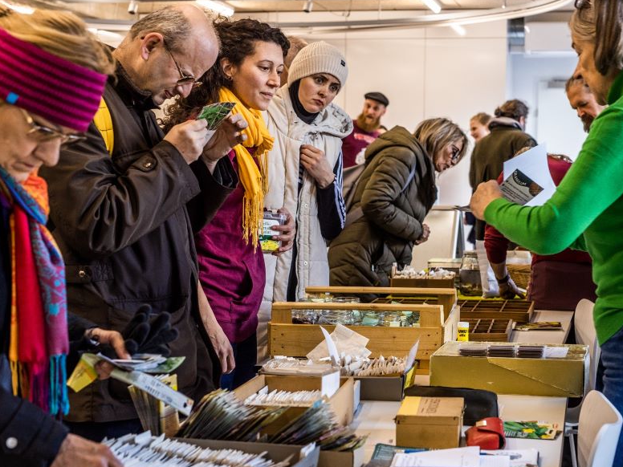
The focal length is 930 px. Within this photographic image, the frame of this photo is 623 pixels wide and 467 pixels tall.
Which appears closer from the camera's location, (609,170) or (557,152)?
(609,170)

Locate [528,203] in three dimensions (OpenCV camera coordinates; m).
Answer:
(0.51, -0.07, 2.16)

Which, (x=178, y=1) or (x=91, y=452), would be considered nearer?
(x=91, y=452)

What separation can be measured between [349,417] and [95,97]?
103 centimetres

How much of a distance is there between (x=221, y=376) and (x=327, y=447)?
91 cm

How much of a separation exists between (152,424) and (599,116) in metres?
1.09

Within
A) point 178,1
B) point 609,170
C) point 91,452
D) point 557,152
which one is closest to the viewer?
point 91,452

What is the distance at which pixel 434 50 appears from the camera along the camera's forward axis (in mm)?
11600

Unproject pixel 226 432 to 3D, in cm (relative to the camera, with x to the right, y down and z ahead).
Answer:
(-16, 37, 173)

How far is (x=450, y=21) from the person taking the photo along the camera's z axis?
36.7 feet

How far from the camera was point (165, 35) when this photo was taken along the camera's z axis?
2.18 m

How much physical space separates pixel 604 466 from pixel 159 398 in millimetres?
834

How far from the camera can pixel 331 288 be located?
3229 mm

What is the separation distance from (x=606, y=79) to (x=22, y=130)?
4.14 feet

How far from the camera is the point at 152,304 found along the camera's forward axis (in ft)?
7.09

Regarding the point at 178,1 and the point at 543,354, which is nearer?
the point at 543,354

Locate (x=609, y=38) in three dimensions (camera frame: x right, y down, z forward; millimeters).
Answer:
(634, -416, 1947)

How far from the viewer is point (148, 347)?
5.42 feet

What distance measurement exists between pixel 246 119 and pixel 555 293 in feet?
5.93

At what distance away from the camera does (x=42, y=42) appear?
4.35 feet

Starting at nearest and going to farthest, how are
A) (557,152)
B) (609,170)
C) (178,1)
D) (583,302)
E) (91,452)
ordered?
(91,452) < (609,170) < (583,302) < (178,1) < (557,152)

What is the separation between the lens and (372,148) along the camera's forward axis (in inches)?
182

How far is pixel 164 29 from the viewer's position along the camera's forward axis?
2.18m
